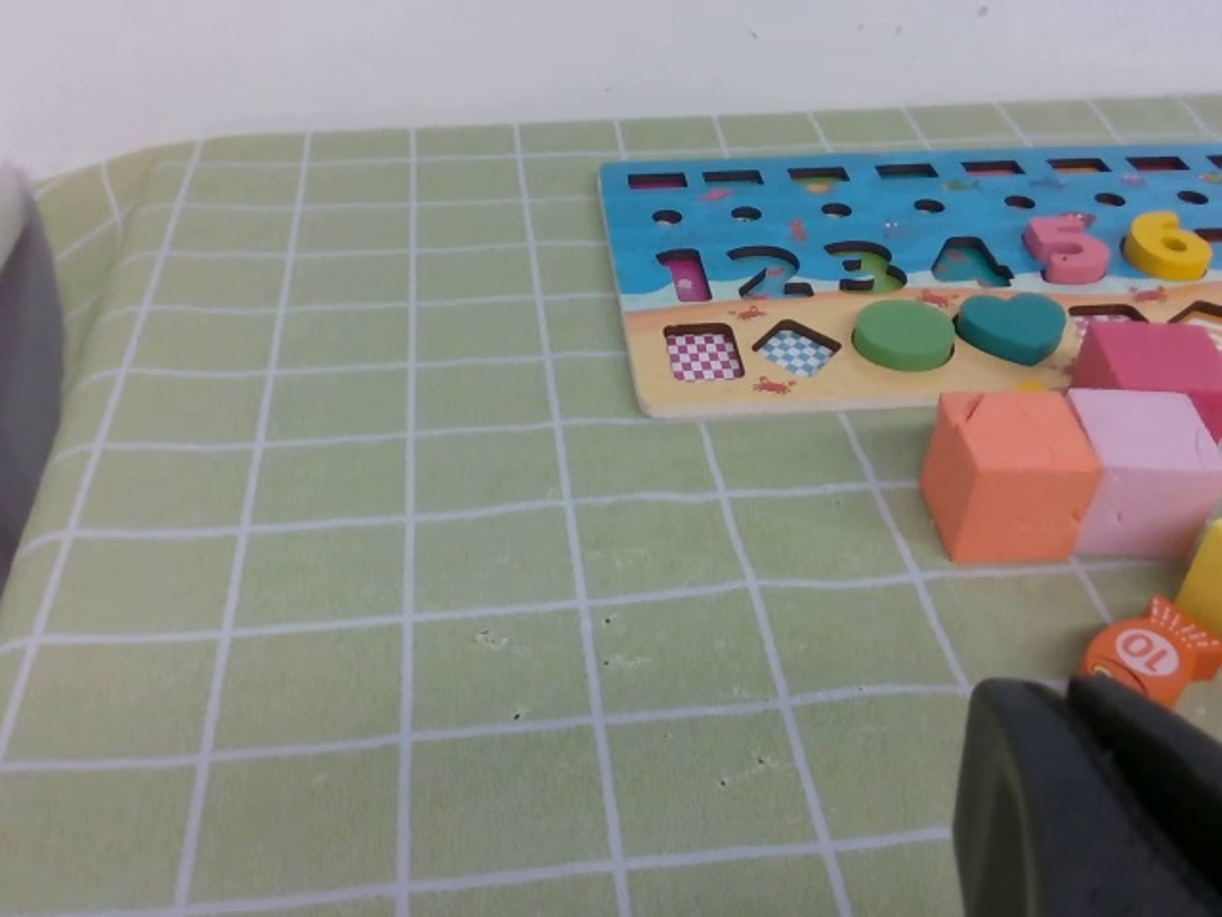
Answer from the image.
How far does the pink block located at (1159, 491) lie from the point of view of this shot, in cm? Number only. 31.5
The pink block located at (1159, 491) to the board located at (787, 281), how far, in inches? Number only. 6.5
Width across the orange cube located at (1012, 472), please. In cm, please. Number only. 5.1
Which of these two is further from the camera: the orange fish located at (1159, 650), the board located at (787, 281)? board
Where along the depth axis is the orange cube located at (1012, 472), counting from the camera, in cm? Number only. 30.7
